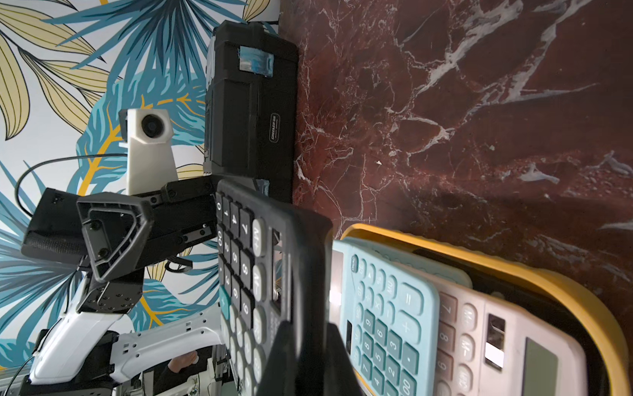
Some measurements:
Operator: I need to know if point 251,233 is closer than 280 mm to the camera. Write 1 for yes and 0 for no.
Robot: 1
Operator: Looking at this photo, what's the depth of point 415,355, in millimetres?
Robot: about 199 mm
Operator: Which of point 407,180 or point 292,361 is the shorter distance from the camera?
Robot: point 292,361
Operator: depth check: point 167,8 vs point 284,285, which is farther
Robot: point 167,8
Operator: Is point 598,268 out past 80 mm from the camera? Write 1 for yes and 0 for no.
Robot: 1
